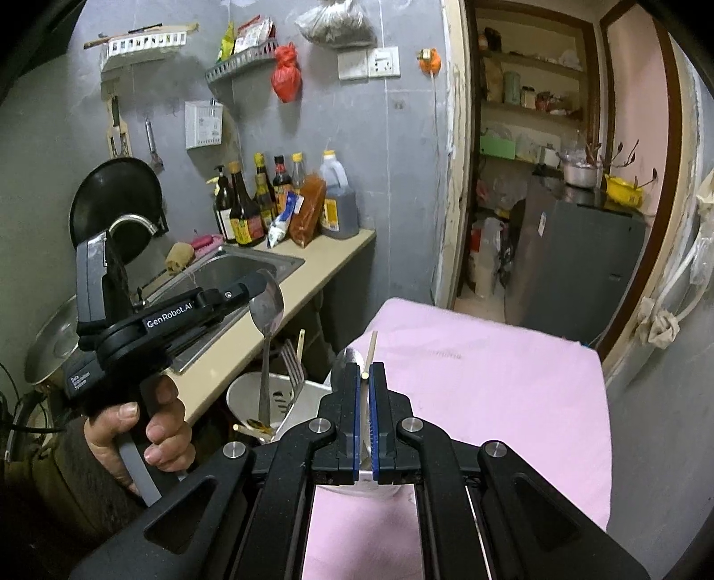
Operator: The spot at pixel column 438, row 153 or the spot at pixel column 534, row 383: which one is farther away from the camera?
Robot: spot at pixel column 438, row 153
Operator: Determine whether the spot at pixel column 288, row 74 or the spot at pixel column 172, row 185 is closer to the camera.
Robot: spot at pixel column 288, row 74
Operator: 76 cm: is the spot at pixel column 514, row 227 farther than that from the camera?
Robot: Yes
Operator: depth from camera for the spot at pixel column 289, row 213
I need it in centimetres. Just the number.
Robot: 75.7
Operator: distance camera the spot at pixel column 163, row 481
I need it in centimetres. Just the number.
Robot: 11.8
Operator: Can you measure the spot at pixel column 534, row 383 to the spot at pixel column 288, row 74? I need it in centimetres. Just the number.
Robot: 92.0
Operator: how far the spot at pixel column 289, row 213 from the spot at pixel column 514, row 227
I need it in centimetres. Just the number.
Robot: 139.0
